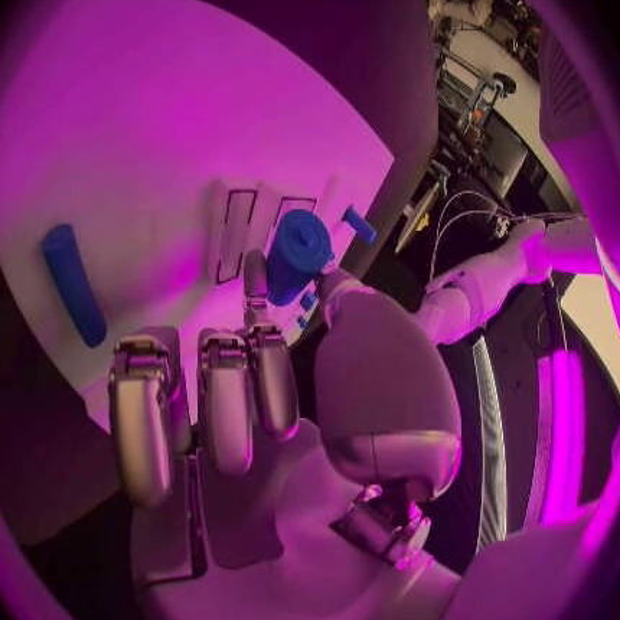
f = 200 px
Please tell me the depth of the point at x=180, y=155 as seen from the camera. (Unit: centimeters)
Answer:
6.5 centimeters.
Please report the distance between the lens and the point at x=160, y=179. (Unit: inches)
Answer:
2.5 inches.
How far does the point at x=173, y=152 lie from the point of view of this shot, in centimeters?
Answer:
6.1 centimeters.
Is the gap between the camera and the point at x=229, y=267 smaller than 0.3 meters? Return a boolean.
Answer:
True
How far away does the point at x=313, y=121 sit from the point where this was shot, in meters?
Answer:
0.111 meters.
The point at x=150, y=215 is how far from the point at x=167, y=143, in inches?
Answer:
1.2 inches.
